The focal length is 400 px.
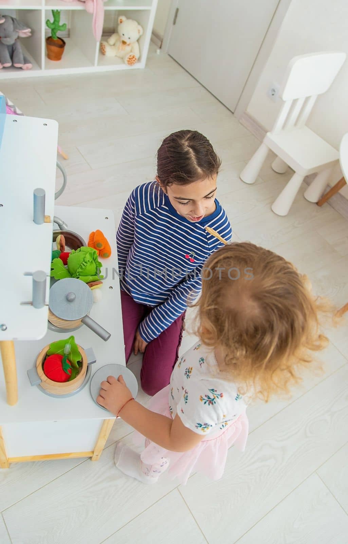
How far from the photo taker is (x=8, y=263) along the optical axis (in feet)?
1.72

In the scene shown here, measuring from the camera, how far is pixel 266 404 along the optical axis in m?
1.34

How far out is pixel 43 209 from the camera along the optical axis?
56 cm

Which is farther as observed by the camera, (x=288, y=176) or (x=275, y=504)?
(x=288, y=176)

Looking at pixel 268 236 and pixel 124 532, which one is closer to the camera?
pixel 124 532

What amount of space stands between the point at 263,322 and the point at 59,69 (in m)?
2.17

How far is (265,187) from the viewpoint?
6.68 ft

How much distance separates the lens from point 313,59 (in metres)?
1.65

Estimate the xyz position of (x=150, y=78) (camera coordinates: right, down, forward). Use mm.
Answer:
(-143, -1164, 2428)

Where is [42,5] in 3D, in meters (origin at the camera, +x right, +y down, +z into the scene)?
(-0.62, -1.26, 1.90)

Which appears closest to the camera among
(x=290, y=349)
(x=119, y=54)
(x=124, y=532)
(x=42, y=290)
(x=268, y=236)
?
(x=42, y=290)

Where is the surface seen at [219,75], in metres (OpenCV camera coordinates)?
(0.27, -1.17, 2.39)

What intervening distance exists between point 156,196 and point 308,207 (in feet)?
4.19

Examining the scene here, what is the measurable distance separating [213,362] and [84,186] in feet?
4.17

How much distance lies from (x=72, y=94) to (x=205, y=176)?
1.59 meters

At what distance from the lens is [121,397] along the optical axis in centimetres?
79

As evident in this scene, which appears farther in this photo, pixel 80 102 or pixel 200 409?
pixel 80 102

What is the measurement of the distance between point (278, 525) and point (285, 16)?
6.95 feet

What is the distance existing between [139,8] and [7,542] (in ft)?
7.99

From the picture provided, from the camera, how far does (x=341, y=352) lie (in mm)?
1539

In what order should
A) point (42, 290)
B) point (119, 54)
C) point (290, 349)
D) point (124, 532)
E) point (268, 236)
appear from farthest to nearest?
point (119, 54) → point (268, 236) → point (124, 532) → point (290, 349) → point (42, 290)

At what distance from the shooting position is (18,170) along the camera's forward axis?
0.62 meters

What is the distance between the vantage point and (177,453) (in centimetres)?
92
